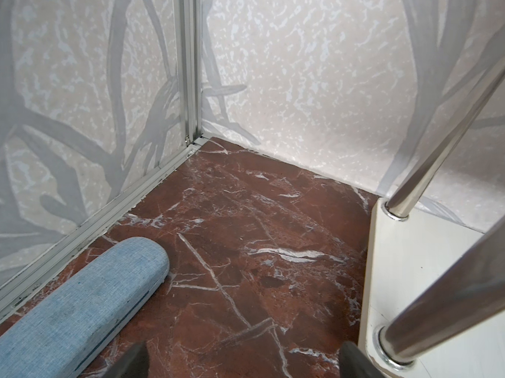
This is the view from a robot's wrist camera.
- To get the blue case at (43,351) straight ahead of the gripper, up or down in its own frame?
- Down
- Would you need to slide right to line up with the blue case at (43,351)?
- Nope
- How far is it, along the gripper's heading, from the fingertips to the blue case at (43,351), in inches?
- 2.5 in
